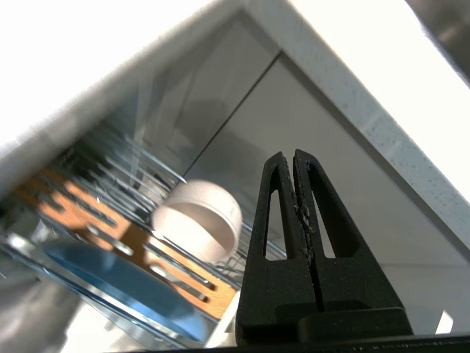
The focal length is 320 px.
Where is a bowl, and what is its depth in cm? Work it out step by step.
Pixel: (197, 223)
Endpoints: (168, 197), (239, 241)
Size in the image = √((239 − 168)² + (241 − 197)²) = 84 px
Actual size ≈ 11.2 cm
Distance from the camera = focal length × actual size ÷ size in the image = 320 × 11.2 ÷ 84 = 42.7 cm
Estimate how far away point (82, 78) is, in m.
0.171
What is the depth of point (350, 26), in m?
0.257
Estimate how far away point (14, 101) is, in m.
0.157
